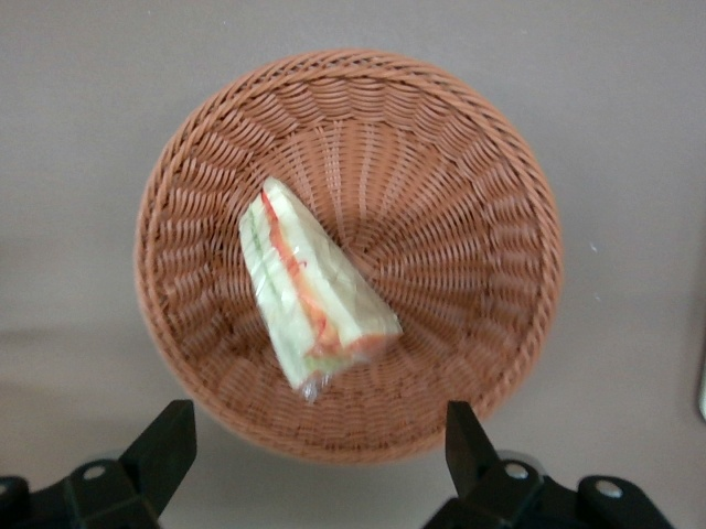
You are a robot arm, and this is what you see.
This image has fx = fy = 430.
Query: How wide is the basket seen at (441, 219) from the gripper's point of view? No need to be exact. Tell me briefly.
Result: Looks like 29 centimetres.
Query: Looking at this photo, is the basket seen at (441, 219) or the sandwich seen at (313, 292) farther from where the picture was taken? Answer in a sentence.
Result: The basket, it's more distant.
